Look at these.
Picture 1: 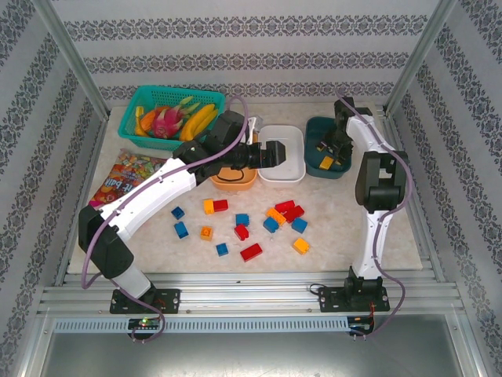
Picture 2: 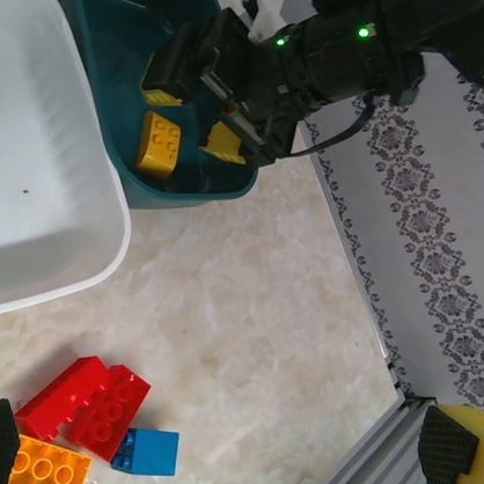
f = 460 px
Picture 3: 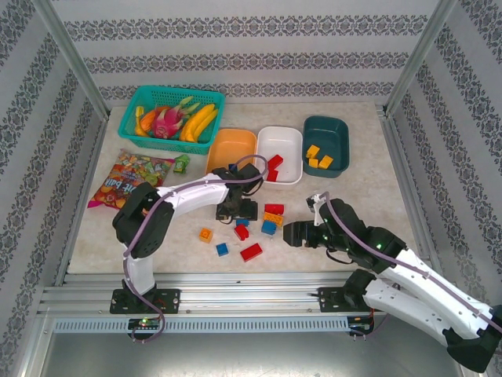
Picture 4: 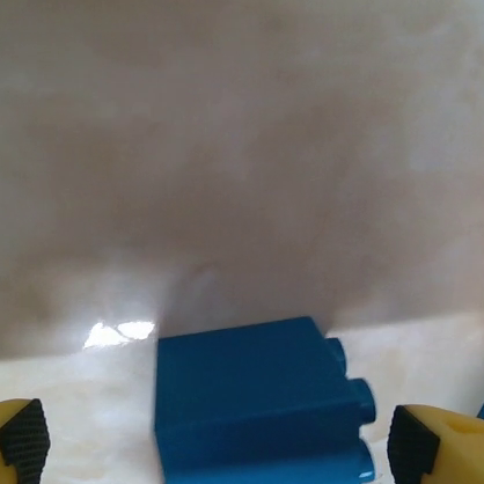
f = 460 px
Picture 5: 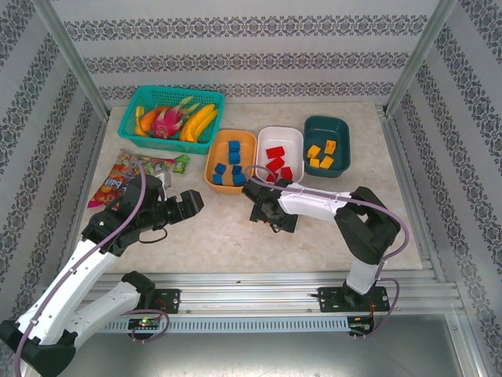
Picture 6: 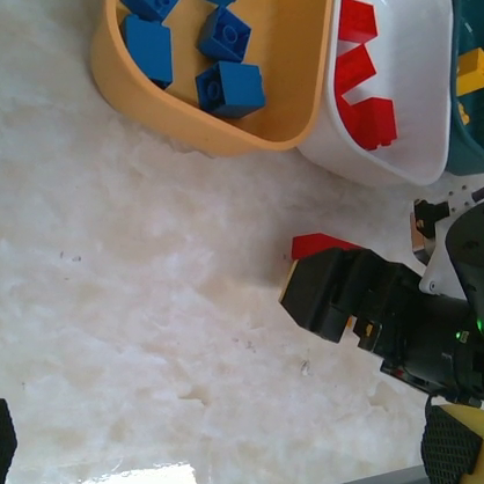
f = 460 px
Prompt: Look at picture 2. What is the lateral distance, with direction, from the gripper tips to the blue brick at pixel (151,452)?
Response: Left 5.0cm.

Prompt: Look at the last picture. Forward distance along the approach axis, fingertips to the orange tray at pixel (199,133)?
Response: Roughly 24.0cm.

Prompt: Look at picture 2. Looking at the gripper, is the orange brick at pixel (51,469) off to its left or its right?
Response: Left.

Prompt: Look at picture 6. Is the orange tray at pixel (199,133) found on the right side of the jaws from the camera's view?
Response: No.

